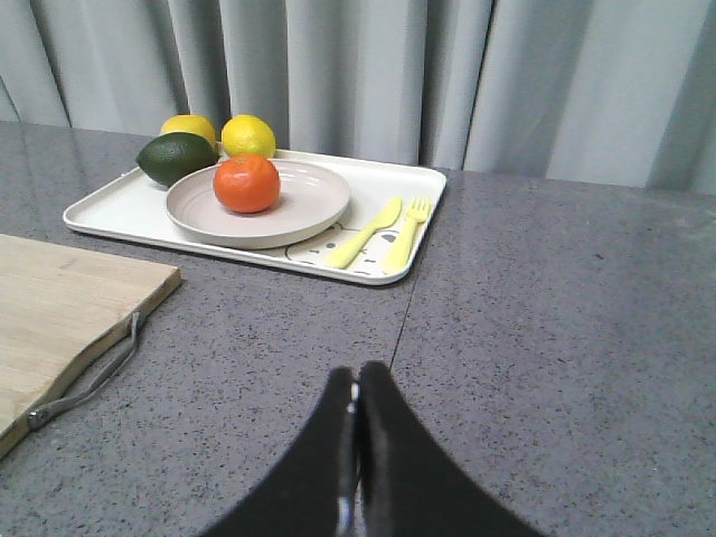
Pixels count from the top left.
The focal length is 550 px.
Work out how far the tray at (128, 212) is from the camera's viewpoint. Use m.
0.617 m
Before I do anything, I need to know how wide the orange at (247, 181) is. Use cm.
7.0 cm
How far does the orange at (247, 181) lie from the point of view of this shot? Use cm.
57.6 cm
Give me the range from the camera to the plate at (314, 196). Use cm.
65.9 cm
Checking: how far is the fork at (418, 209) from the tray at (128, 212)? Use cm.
32.4 cm
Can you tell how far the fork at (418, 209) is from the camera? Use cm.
61.4 cm
